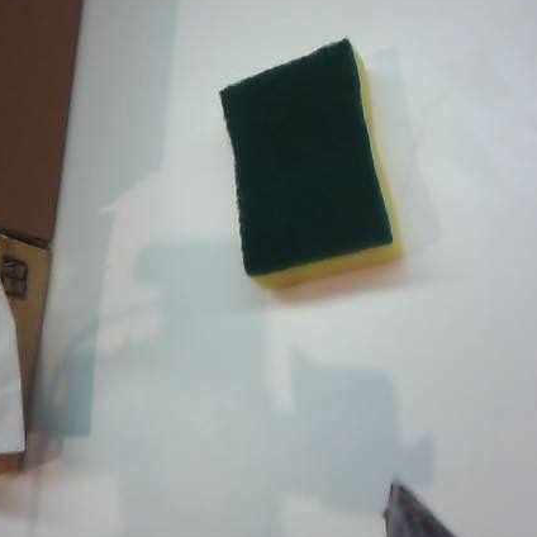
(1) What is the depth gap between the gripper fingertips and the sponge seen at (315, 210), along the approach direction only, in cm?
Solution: About 17.8 cm
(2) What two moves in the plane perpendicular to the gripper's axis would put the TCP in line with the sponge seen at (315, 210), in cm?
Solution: 5.1 cm to the right / 3.5 cm down
